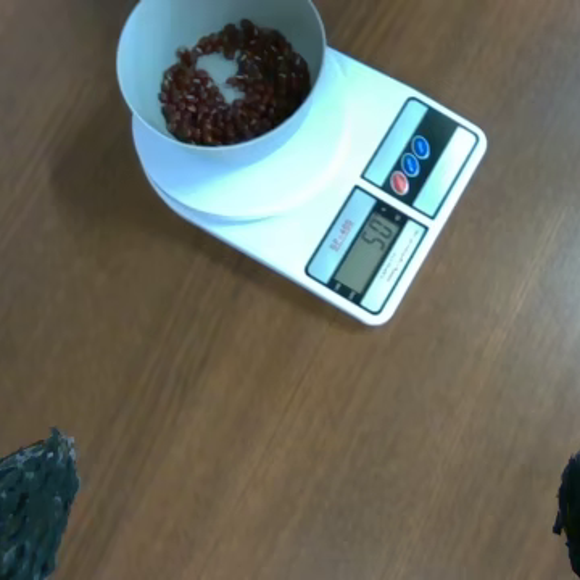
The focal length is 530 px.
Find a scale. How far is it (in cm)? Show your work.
Location: (334, 210)
Edge pixels: (243, 251), (354, 60)
Apparent size = √((354 − 243)² + (251 − 60)²) = 221 px
True size ≈ 15.3 cm
Distance from the camera = focal length × true size ÷ apparent size = 530 × 15.3 ÷ 221 = 36.7 cm
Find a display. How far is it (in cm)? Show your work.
Location: (369, 248)
Edge pixels: (348, 285), (387, 219)
Apparent size = √((387 − 348)² + (285 − 219)²) = 77 px
True size ≈ 5.1 cm
Distance from the camera = focal length × true size ÷ apparent size = 530 × 5.1 ÷ 77 = 35.1 cm
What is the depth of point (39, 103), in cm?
39.4
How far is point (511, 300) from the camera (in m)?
0.345
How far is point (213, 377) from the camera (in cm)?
34.5
